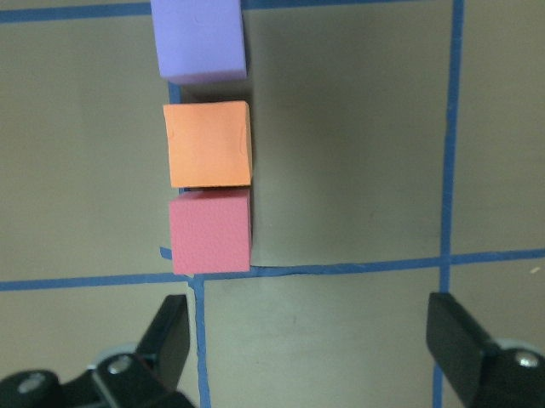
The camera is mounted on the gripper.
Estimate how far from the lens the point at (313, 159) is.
Roughly 13.9 in.
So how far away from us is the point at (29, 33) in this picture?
Roughly 12.7 in.
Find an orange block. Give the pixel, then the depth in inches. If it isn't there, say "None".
(209, 143), 11.7 in
